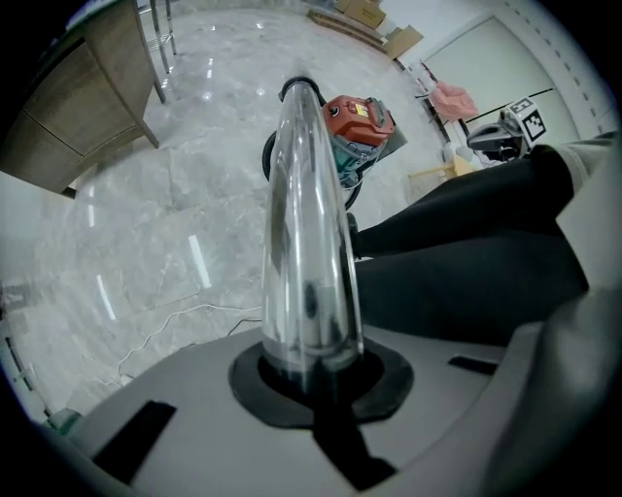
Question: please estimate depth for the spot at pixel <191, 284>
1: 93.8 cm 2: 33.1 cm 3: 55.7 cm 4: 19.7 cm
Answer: 3

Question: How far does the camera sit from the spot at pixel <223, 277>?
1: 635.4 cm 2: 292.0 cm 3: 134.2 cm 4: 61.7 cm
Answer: 4

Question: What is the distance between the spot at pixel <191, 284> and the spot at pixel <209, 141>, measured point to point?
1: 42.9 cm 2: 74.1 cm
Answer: 2

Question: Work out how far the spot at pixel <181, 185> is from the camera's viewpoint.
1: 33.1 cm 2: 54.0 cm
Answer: 2

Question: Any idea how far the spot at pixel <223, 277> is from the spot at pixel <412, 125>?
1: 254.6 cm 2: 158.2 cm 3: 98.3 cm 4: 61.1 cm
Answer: 1

